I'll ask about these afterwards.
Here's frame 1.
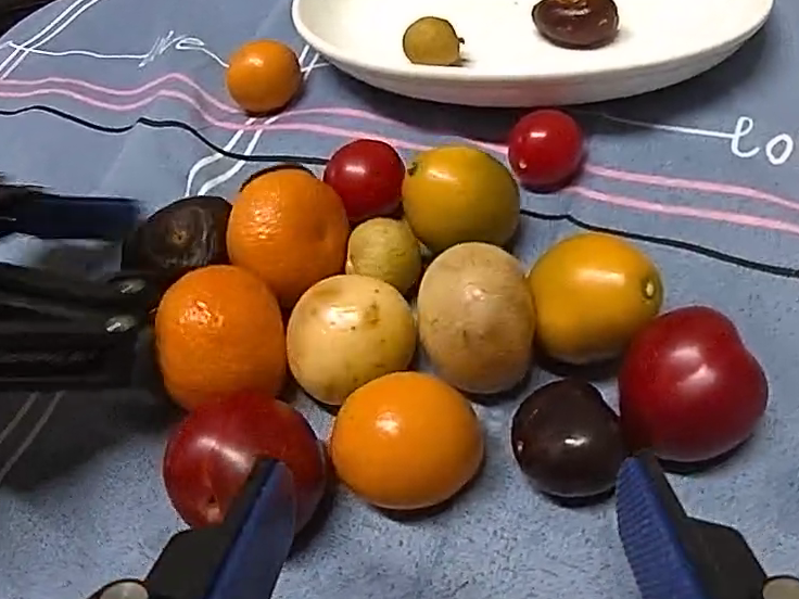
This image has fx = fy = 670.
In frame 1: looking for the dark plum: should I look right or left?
right

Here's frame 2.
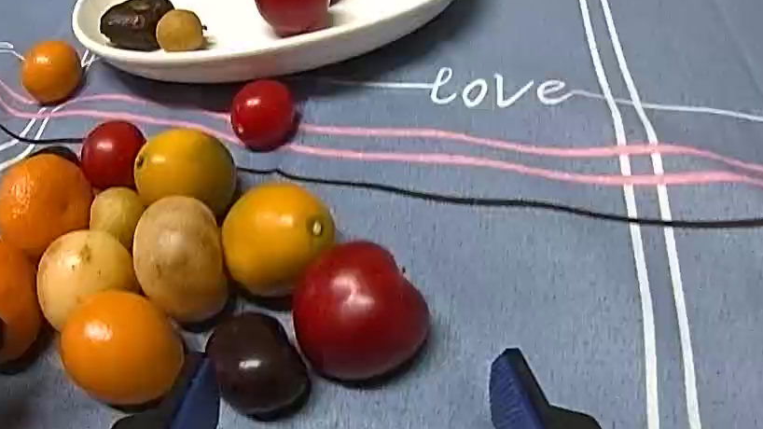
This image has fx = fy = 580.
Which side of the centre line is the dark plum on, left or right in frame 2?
left

